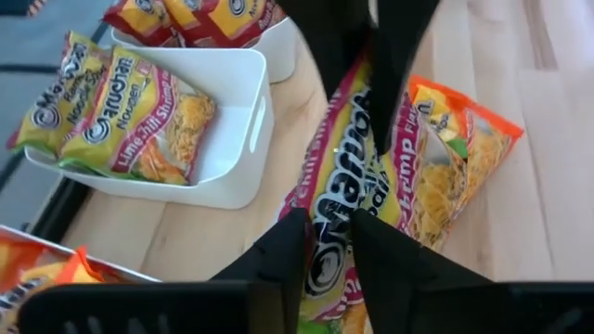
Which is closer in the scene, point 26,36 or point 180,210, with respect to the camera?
point 180,210

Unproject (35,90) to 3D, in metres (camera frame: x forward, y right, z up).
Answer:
(1.642, -1.461, 0.439)

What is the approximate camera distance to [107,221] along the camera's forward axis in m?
0.31

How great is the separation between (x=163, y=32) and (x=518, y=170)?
391 mm

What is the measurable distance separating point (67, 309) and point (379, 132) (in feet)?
0.37

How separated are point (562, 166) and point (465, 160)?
111 millimetres

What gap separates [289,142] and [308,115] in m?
0.04

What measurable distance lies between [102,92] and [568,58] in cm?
49.1

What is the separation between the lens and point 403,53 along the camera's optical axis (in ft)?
0.34

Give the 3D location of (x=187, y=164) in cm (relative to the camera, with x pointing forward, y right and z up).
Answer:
(29.7, -11.2, 0.5)

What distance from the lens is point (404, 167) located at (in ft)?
0.46

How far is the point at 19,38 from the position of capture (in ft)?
6.22

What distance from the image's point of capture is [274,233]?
83 millimetres

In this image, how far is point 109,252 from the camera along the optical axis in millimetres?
297

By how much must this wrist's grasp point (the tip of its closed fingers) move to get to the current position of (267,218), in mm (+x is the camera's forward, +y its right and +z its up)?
(185, -42, -28)

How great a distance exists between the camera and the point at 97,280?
191 mm

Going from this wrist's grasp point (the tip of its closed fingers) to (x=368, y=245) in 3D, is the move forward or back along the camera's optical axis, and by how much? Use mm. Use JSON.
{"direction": "back", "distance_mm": 25}

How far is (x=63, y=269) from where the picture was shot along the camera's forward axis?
193 mm

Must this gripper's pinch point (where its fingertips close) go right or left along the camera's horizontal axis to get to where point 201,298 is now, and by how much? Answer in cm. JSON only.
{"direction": "left", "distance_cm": 2.2}

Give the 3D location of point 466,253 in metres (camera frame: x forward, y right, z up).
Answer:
(0.255, 0.142, -0.072)

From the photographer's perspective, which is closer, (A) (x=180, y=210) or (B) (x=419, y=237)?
(B) (x=419, y=237)

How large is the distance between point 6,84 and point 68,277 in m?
2.20

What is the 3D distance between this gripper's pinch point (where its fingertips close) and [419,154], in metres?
0.07

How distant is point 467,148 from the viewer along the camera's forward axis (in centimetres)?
25.4

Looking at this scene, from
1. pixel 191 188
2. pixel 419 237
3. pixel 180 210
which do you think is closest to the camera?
pixel 419 237

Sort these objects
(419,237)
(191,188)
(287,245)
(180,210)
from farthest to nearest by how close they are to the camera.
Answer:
(180,210)
(191,188)
(419,237)
(287,245)

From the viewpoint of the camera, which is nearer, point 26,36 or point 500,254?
point 500,254
